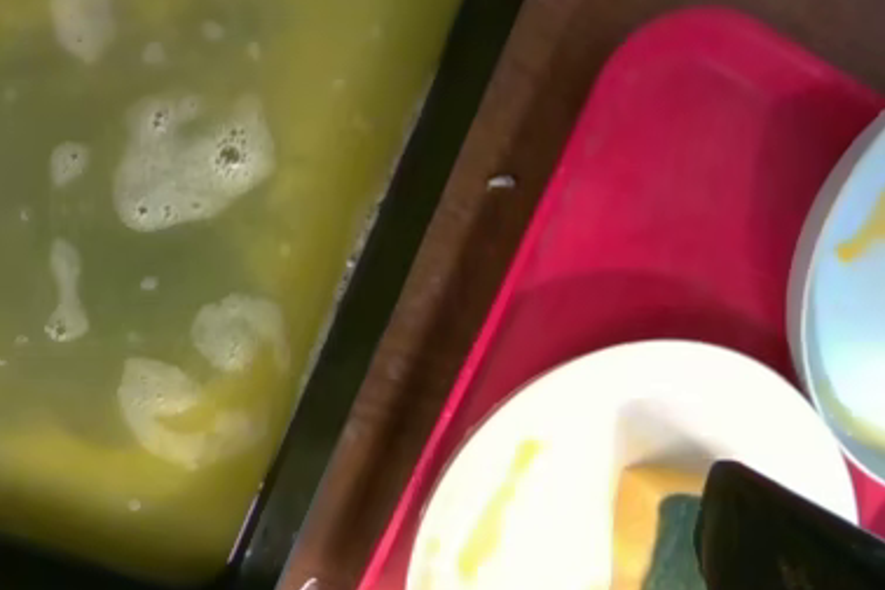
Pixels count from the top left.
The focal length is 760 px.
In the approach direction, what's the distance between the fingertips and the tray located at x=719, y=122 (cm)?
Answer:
Approx. 21.6 centimeters.
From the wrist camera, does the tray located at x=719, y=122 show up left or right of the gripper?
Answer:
Right.
